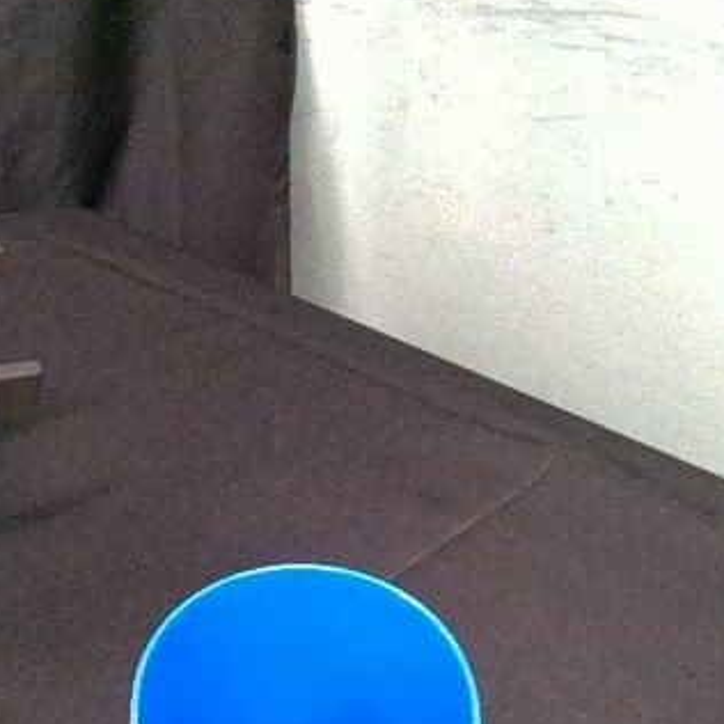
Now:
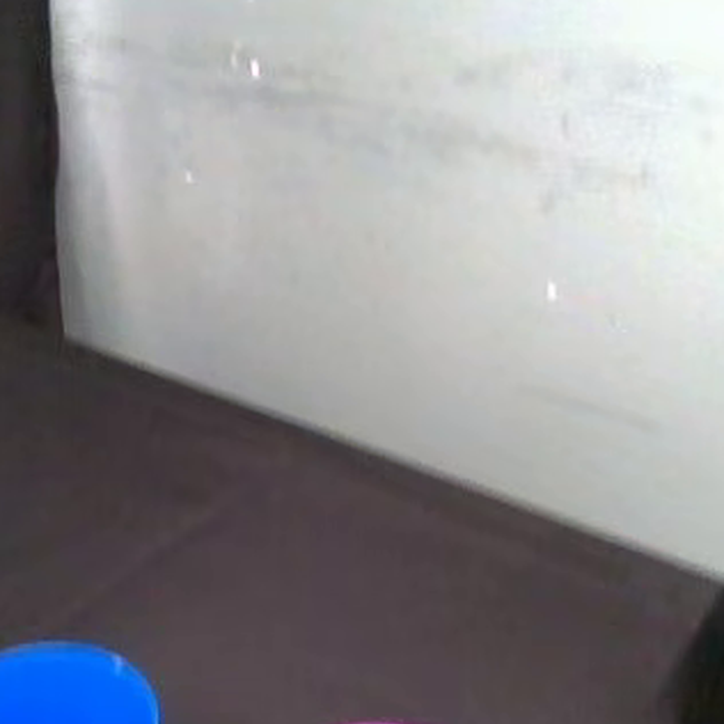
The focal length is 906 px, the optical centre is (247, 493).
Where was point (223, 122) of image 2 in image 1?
[480, 44]
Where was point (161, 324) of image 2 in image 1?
[390, 273]
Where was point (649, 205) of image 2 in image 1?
out of view
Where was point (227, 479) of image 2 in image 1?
[484, 481]
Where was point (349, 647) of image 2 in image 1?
[646, 721]
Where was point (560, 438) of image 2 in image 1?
out of view
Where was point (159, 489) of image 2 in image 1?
[403, 488]
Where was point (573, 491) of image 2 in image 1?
out of view
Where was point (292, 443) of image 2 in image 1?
[560, 437]
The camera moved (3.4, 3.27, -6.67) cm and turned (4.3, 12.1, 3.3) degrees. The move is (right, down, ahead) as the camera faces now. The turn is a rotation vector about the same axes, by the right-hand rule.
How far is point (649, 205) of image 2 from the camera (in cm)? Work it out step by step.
In image 1: out of view, so can't triangulate
Depth ≈ 66.3 cm
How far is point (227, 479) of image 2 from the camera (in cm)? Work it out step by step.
In image 1: (484, 481)
Lens distortion: small
With the camera's turn undone = (484, 481) rotated by (-4.3, -12.1, -3.3) degrees = (289, 541)
Parallax in x = 289 − 227 = 62 px
Pixels from centre = 289 − 247 = 42 px
Depth = (focal length × move right − pixels from centre × move ahead) / parallax = (906 × 3.4 − 42 × (-6.67)) / 62 = (3080.4 − (-280.14)) / 62 = 3360.54 / 62 = 54.2 cm
